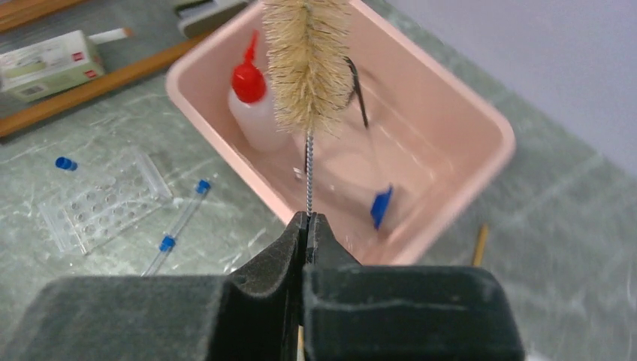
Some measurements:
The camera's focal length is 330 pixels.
depth at the red-capped bottle at (252, 113):
347 mm
the pink bin at (444, 128) z-depth:
360 mm
the spot at pixel (504, 55) depth estimate:
442 mm
the spot at pixel (481, 211)–the pink bin at (444, 128) distance:
139 mm
the spot at pixel (43, 323) camera range:
31 mm
sensor-to-spot at pixel (223, 164) distance:
444 mm
the spot at pixel (110, 47) depth (from camera):
480 mm
the spot at pixel (66, 213) camera range:
425 mm
